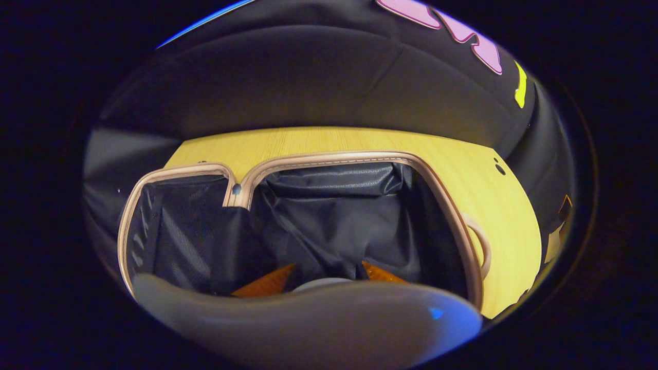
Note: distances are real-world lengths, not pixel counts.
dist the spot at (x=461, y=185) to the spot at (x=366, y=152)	28cm
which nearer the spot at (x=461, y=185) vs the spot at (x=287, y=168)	the spot at (x=287, y=168)
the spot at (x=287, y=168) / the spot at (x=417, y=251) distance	19cm
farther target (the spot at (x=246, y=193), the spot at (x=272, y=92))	the spot at (x=272, y=92)
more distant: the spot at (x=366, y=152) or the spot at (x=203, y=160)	the spot at (x=203, y=160)
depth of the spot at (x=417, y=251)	16cm
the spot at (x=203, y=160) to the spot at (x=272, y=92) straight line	22cm
